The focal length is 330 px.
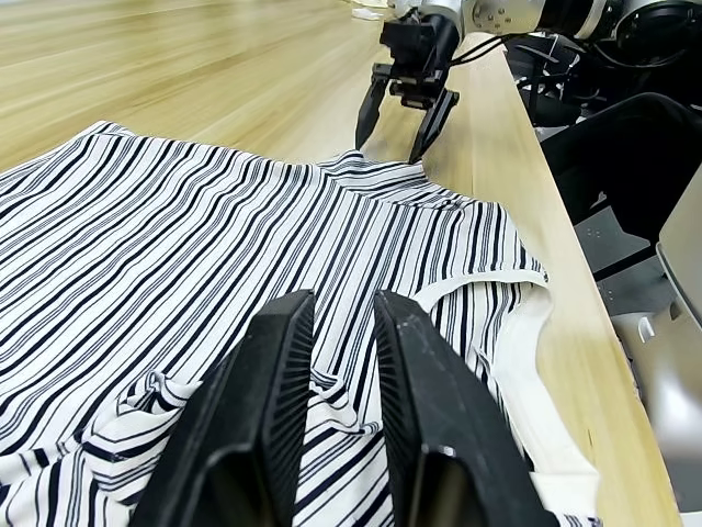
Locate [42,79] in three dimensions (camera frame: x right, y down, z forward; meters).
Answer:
(-0.386, -0.251, 0.402)

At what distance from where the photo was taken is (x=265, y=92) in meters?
0.476

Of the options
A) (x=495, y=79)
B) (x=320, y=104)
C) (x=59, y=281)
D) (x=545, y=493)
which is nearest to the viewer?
(x=545, y=493)

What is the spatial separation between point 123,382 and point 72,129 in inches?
12.16

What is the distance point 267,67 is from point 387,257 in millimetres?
488

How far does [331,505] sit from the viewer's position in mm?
131

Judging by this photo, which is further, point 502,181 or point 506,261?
point 502,181

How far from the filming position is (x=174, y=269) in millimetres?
219

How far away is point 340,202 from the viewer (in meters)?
0.297

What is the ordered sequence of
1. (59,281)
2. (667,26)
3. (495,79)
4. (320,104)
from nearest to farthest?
(59,281) → (667,26) → (320,104) → (495,79)

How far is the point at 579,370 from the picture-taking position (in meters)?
0.205

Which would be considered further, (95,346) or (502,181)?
(502,181)

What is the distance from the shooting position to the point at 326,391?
16.7 centimetres

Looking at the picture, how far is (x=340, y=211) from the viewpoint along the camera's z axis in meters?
0.287

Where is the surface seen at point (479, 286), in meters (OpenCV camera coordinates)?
(0.090, 0.003, 0.237)

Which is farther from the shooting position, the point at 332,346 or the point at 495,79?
the point at 495,79

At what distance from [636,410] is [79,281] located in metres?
0.339

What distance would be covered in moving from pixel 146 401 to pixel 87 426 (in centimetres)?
2.5

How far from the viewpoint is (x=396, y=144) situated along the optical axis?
1.352 feet

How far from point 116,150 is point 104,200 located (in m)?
0.073

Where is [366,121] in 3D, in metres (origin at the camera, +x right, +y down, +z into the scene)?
(0.014, -0.175, 0.363)

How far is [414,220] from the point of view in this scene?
0.961 feet

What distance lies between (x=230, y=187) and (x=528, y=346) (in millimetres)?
261
